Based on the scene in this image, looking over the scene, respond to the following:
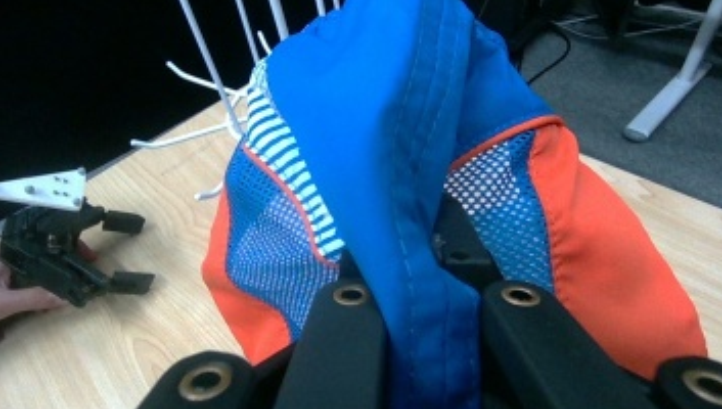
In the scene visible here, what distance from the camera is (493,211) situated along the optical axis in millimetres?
116

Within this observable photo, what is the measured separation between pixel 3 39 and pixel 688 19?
235.1cm

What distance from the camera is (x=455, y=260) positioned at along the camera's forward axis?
8.4 cm

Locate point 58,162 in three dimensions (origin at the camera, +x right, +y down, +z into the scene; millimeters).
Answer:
(-898, -124, 1320)

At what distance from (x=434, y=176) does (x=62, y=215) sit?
1.432 feet

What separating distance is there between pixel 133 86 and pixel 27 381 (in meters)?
1.128

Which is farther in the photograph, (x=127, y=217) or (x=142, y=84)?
(x=142, y=84)

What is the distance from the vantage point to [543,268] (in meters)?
0.109

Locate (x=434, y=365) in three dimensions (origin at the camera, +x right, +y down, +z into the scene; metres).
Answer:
(0.012, 0.026, 0.072)

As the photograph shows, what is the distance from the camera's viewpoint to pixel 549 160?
123 millimetres

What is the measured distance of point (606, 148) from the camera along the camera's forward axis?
4.549ft

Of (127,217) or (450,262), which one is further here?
(127,217)

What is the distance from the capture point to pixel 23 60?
1126 mm

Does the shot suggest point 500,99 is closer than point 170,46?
Yes

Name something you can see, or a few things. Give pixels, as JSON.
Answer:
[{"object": "cloth", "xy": [414, 166]}]

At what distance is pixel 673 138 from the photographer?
1374 mm

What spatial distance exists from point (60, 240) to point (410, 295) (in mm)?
449

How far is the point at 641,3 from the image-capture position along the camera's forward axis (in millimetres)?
1931
